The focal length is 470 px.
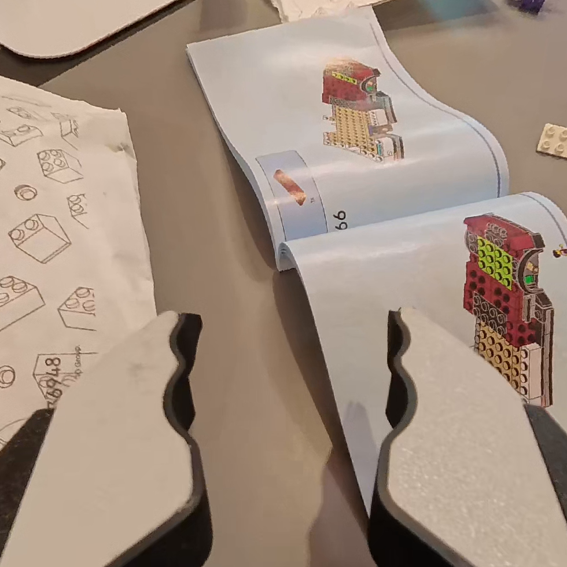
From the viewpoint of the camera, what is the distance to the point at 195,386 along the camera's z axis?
0.188m

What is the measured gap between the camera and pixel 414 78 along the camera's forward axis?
32.5cm

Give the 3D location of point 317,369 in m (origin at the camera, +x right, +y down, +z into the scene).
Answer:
(0.014, 0.038, 0.194)

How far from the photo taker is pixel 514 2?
38.9 centimetres

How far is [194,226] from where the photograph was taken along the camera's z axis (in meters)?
0.240

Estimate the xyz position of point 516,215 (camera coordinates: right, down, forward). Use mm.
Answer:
(104, -28, 212)

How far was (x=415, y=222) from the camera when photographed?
20.8 centimetres

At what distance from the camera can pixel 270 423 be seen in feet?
0.587

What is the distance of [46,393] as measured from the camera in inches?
5.86

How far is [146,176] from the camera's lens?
0.260 metres

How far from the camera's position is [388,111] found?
0.283 metres

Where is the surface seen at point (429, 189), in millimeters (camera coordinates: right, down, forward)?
(71, -43, 234)
